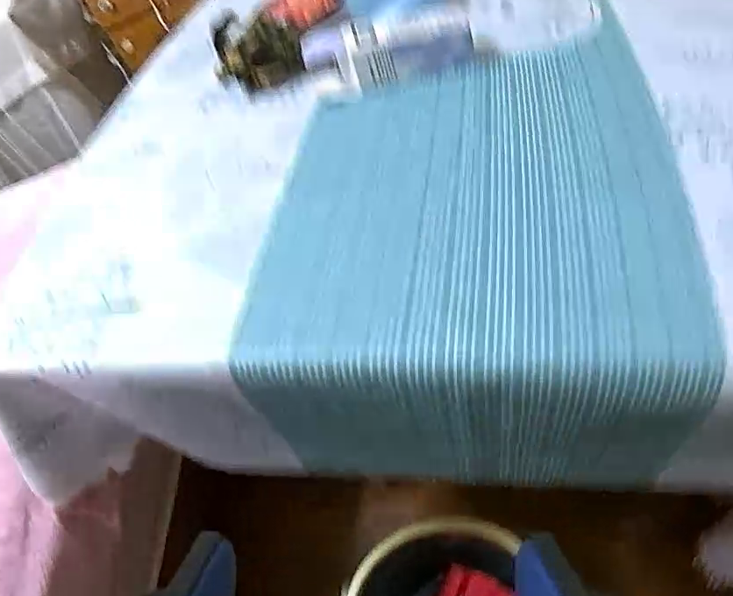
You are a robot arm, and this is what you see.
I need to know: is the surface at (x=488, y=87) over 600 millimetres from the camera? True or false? false
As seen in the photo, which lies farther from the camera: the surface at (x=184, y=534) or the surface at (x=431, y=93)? the surface at (x=184, y=534)
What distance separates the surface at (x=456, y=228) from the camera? ~270 millimetres
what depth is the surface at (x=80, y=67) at ~1176 millimetres
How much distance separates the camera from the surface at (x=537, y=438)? ~257 millimetres
